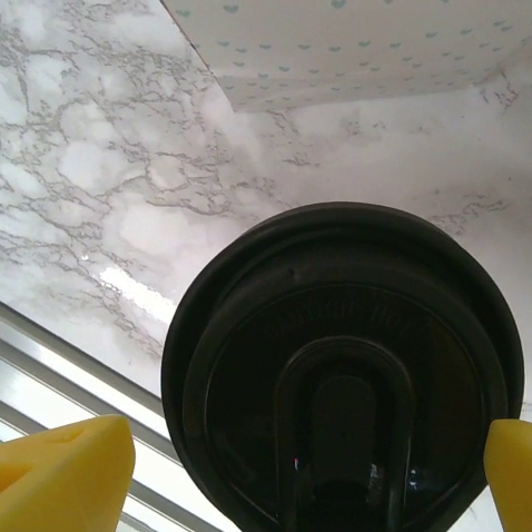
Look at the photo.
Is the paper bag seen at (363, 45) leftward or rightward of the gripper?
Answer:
Right.
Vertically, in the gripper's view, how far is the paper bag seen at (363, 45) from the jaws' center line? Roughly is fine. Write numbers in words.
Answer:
Up eight centimetres.
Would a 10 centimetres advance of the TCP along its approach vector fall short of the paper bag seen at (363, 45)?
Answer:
No.
